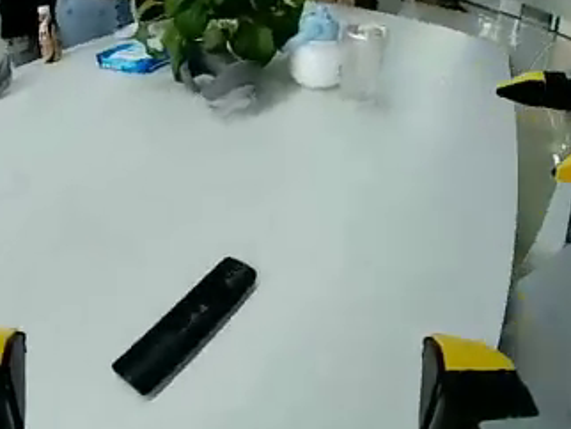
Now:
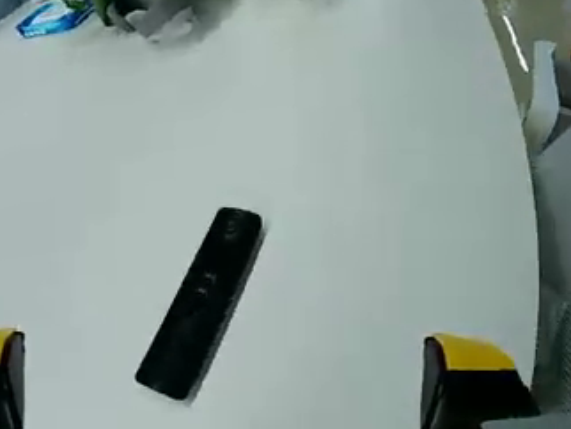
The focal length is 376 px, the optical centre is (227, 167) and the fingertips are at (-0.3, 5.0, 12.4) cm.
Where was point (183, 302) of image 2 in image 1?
[173, 319]
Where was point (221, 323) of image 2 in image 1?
[199, 342]
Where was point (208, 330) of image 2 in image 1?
[187, 345]
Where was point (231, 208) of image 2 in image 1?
[234, 259]
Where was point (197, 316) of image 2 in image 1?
[182, 333]
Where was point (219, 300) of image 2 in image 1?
[203, 326]
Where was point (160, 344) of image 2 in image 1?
[143, 345]
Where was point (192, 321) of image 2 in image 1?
[177, 335]
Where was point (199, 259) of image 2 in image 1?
[197, 291]
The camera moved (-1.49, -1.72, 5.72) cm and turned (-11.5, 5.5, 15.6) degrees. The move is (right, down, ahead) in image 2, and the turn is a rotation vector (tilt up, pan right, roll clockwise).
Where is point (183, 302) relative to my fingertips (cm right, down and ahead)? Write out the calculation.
Same point in image 1: (173, 319)
Lens distortion: too large to triangulate
Depth by eye ≈ 24.7 cm
Right of the camera ≈ -3.1 cm
Down from the camera ≈ 9.3 cm
From the fingertips = (right, down, depth) − fingertips = (-3.1, 9.3, 24.7) − (-0.3, 5.0, 12.4) = (-2.8, 4.3, 12.3) cm
Would the fingertips close on that exact spot? no
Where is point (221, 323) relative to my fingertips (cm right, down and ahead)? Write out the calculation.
Same point in image 1: (199, 342)
Lens distortion: too large to triangulate
Depth by eye ≈ 24.0 cm
Right of the camera ≈ -0.4 cm
Down from the camera ≈ 10.6 cm
From the fingertips = (right, down, depth) − fingertips = (-0.4, 10.6, 24.0) − (-0.3, 5.0, 12.4) = (-0.1, 5.6, 11.6) cm
Would the fingertips close on that exact spot? no
